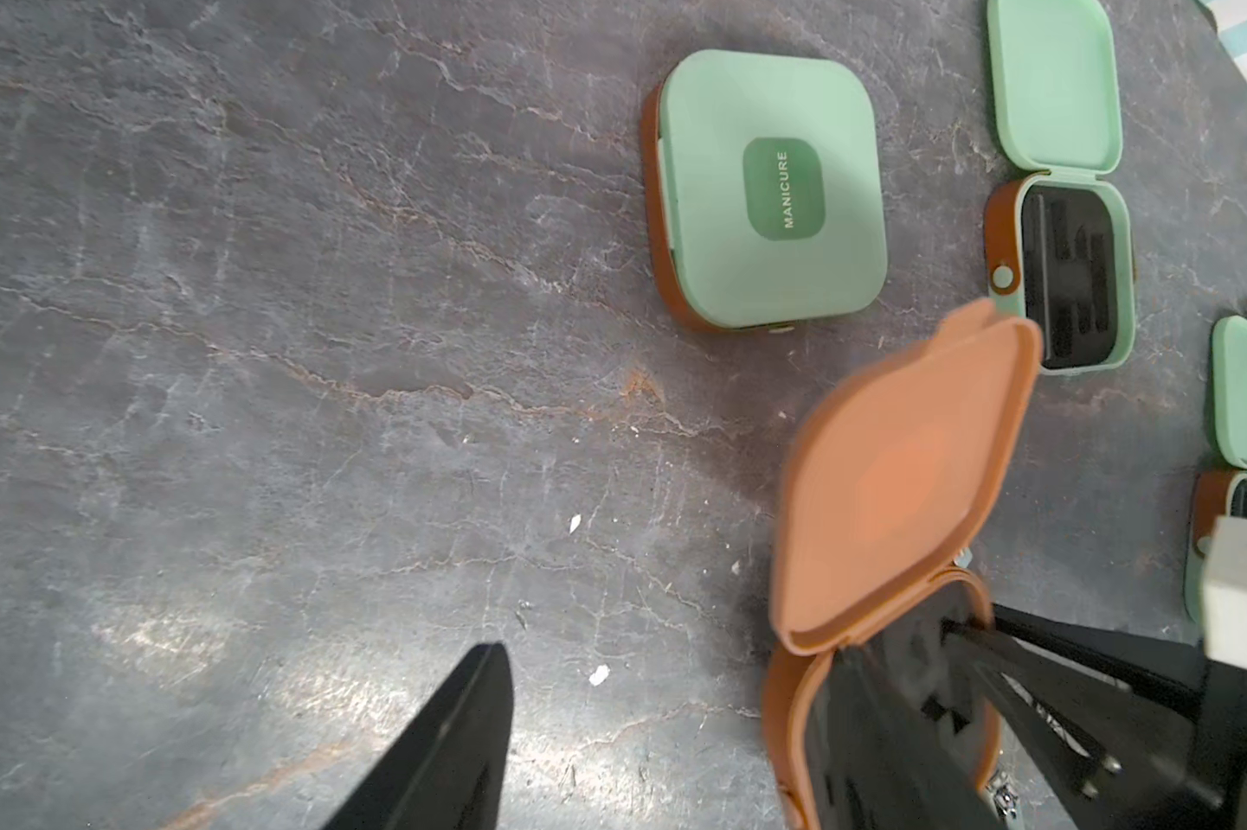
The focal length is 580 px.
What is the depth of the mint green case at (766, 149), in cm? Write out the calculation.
True size: about 10.6 cm
Endpoints: (758, 55), (783, 321)
Apparent size = sqrt((783 - 758)^2 + (321 - 55)^2) = 267 px
Distance from the camera = focal length * true size / apparent size = 580 * 10.6 / 267 = 23.0 cm
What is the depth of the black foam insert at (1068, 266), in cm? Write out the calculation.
True size: about 10.0 cm
Endpoints: (1065, 187), (1073, 366)
Apparent size = sqrt((1073 - 1065)^2 + (366 - 187)^2) = 179 px
Distance from the camera = focal length * true size / apparent size = 580 * 10.0 / 179 = 32.4 cm
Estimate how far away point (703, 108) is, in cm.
23.2
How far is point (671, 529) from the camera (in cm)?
24.9
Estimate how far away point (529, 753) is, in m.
0.223
